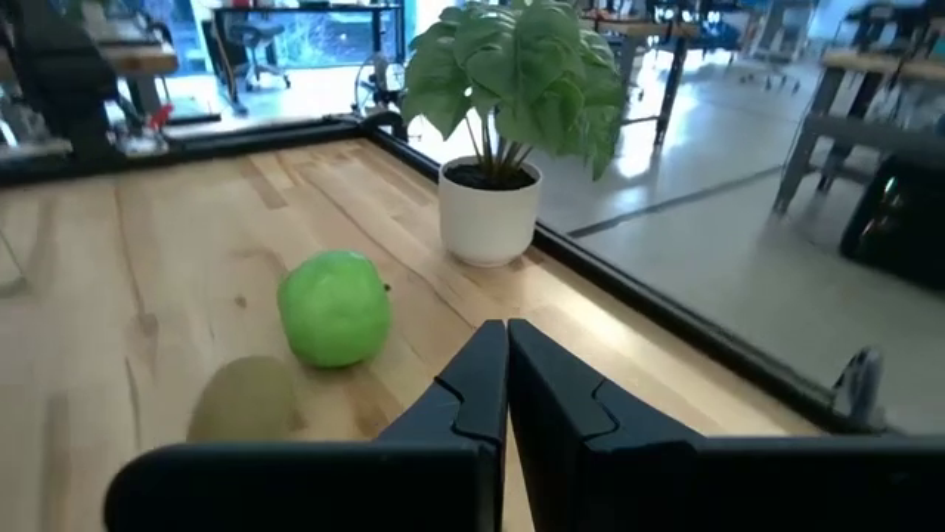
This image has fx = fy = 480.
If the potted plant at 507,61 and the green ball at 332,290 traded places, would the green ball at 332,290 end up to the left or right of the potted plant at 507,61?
right
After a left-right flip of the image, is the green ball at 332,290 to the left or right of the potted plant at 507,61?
right
